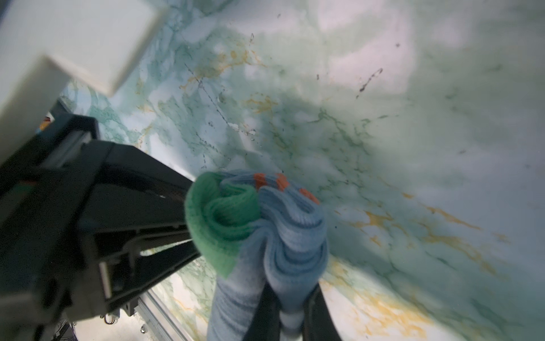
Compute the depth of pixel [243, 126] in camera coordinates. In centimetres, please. 13.0 cm.
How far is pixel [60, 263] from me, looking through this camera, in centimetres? 6.4 cm.
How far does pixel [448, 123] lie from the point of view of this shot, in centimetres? 7.7 cm.
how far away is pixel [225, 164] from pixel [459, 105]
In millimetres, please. 136 mm.
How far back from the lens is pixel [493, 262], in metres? 0.076 m.
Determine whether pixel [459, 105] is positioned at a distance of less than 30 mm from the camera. No.
